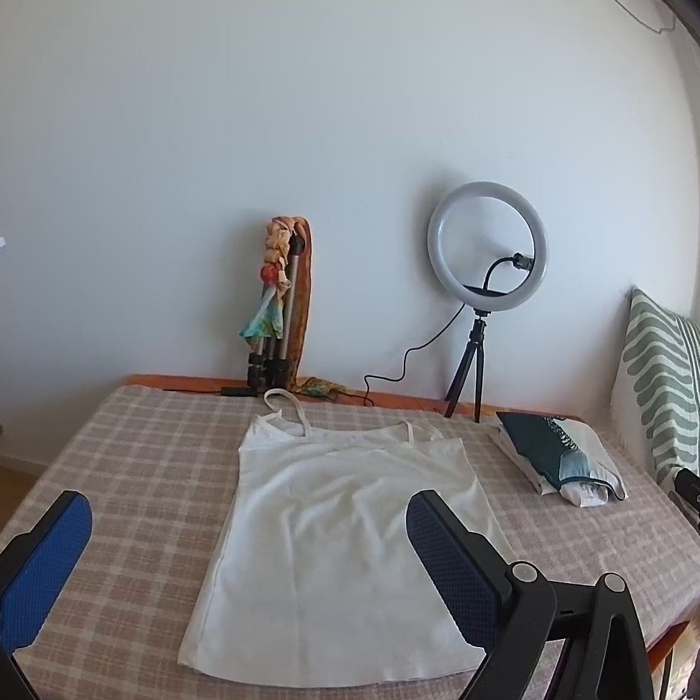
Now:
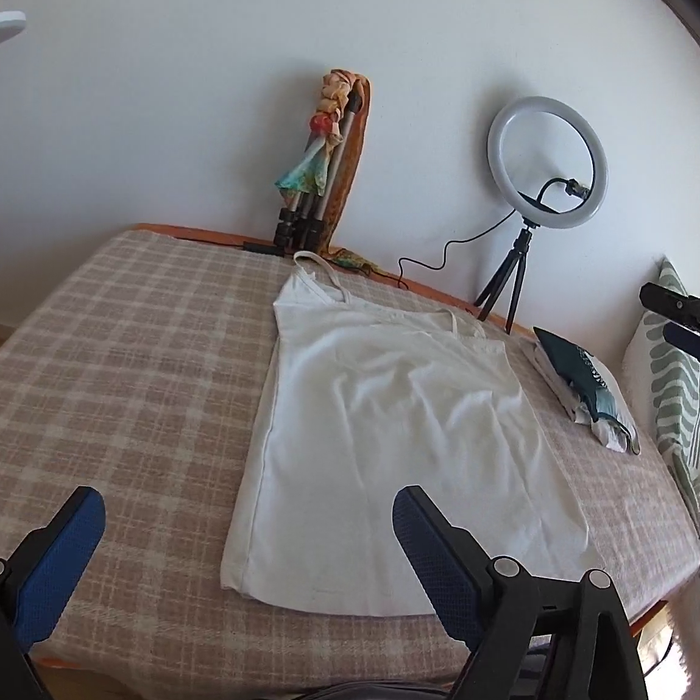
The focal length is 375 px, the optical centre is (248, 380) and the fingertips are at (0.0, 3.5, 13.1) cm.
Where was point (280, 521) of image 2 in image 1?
[225, 622]
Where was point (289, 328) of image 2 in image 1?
[249, 471]
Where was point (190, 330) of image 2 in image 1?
[170, 480]
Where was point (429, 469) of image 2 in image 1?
[362, 575]
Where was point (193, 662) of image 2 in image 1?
out of view
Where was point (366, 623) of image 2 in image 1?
[290, 692]
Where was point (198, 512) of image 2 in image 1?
[169, 617]
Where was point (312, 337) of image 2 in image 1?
[268, 476]
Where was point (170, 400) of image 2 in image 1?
[153, 539]
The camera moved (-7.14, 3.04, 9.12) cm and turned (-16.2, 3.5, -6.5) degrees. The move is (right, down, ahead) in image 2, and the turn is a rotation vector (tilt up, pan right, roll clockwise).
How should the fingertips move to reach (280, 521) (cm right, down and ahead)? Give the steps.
Match in image 1: (225, 622)
Lens distortion: too large to triangulate
Depth ≈ 20.6 cm
Right of the camera ≈ 1.8 cm
Down from the camera ≈ 8.2 cm
Offset = (right, down, depth) - fingertips = (1.8, 8.2, 20.6) - (0.0, 3.5, 13.1) = (1.8, 4.7, 7.5) cm
Between the fingers? no
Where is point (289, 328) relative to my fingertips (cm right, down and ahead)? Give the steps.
Match in image 1: (249, 471)
Lens distortion: small
Corrected for the turn = (249, 471) rotated by (16.2, -3.5, 6.5) degrees = (222, 362)
Parallax in x = 222 - 289 = -67 px
Pixels from centre = 222 - 248 = -26 px
Depth = (focal length × move right - pixels from centre × move ahead) / parallax = (375 × (-7.14) - (-26) × 9.12) / (-67) = (-2677.5 - (-237.12)) / (-67) = -2440.38 / (-67) = 36.4 cm
Right of the camera ≈ 4.0 cm
Down from the camera ≈ -5.2 cm
Offset = (right, down, depth) - fingertips = (4.0, -5.2, 36.4) - (0.0, 3.5, 13.1) = (4.0, -8.7, 23.3) cm
Between the fingers? no
